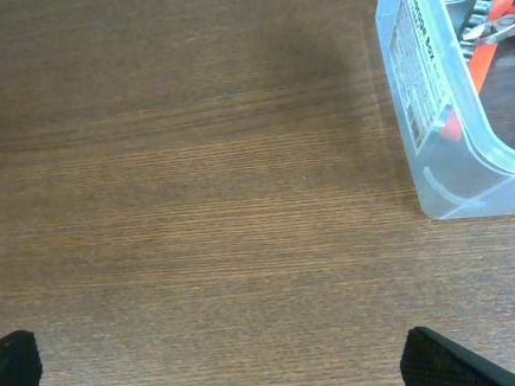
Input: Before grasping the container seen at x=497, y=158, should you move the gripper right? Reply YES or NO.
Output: YES.
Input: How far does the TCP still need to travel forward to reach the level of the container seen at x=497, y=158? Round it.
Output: I'd say 7 centimetres.
